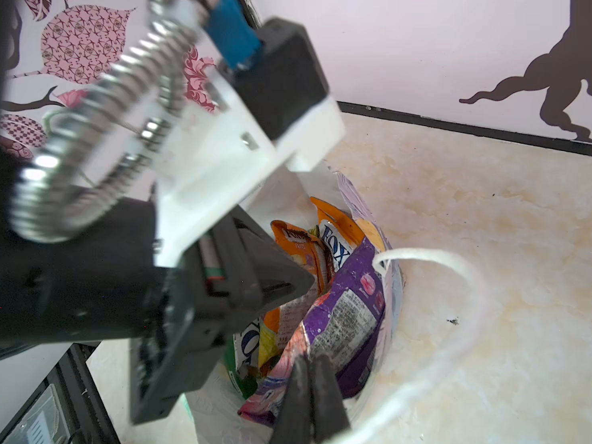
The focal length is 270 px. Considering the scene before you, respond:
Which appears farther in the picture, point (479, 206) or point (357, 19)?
point (357, 19)

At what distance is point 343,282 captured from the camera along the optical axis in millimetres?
200

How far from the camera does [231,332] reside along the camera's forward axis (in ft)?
0.36

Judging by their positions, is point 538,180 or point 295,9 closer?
point 538,180

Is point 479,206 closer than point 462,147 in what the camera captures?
Yes

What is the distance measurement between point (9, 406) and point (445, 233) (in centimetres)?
85.8

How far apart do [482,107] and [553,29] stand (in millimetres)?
130

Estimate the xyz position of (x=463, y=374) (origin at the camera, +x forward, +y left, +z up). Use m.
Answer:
(0.307, -0.196, -0.166)

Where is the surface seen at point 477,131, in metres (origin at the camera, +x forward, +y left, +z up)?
(0.466, -0.330, 0.154)

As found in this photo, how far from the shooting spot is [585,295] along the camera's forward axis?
0.29 m

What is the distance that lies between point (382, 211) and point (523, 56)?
0.941 feet

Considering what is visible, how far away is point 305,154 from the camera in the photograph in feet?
0.36

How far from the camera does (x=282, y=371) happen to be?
19.3cm

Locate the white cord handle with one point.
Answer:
(473,302)

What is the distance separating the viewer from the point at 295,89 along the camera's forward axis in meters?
0.10

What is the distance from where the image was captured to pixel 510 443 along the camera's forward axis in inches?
10.49

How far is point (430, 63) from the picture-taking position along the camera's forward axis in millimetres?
449

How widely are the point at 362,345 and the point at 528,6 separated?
0.44 metres
